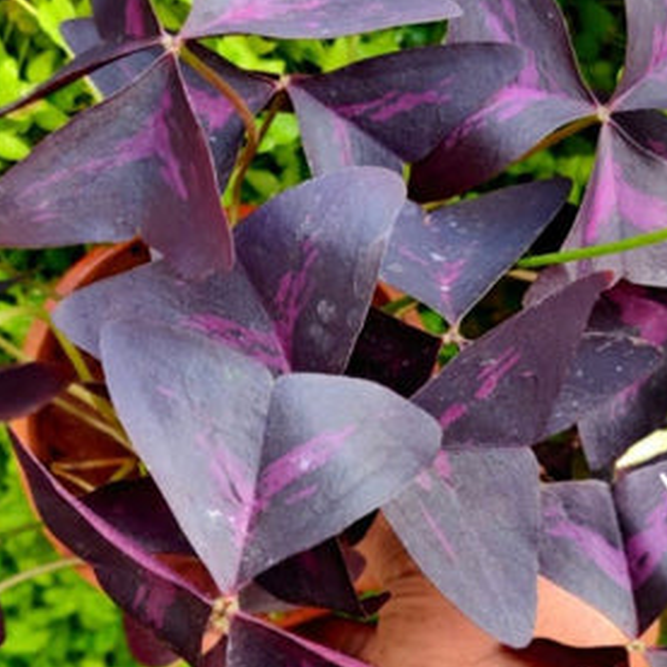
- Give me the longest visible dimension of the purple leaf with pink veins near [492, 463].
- 2.5 in.
